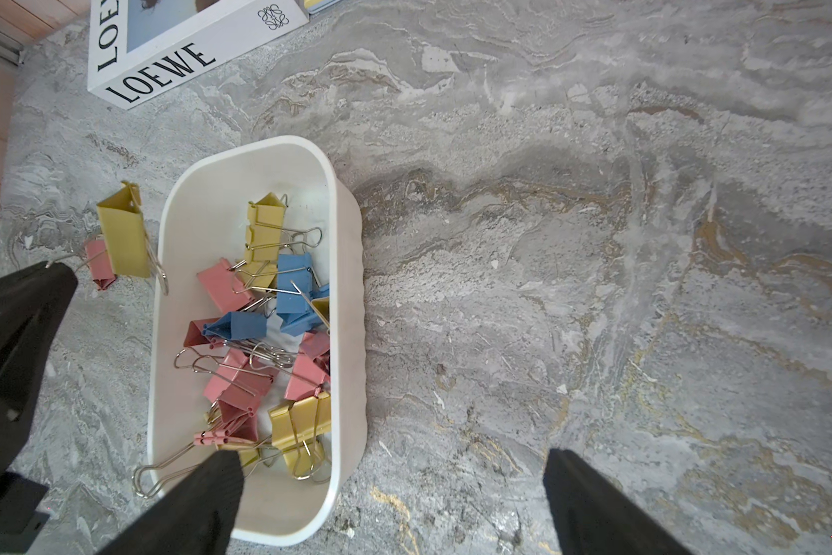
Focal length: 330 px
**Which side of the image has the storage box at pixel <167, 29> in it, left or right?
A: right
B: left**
B

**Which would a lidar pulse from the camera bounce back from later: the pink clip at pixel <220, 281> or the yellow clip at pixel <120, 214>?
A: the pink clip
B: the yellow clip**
A

